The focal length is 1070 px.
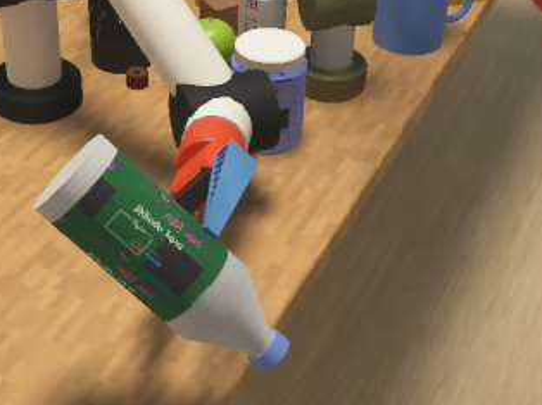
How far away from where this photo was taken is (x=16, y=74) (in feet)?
3.782

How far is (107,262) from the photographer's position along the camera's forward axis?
731 mm

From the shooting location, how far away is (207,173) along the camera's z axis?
0.861 metres

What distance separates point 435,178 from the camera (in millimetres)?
2171

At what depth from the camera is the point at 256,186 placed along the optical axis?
43.05 inches

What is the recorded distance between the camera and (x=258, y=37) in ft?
3.639
